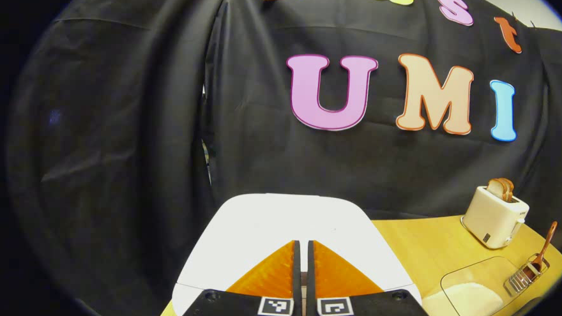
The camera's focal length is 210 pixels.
(1) What's the camera depth reading for the spot at 161,124, in inches?
Solution: Approximately 20.8 inches
(2) Range to the spot at 456,189, in inches?
Solution: Approximately 22.3 inches
(3) In this picture, how far from the camera is the spot at 315,154, in inches?
Solution: Approximately 26.6 inches
(4) Calculate the distance from the spot at 161,124 to the spot at 315,154. (in inches)
Solution: Approximately 19.9 inches
(5) How far is the spot at 231,43 from me, looking through this camera, in inches?
Solution: Approximately 24.1 inches
(6) Along the viewing direction, how far away is the spot at 203,166, in inches?
Solution: Approximately 28.2 inches
(7) Give me the depth of the spot at 248,150. (in inches)
Solution: Approximately 28.3 inches
(8) From this vantage point, how far off is the spot at 356,155, in inches?
Solution: Approximately 25.3 inches
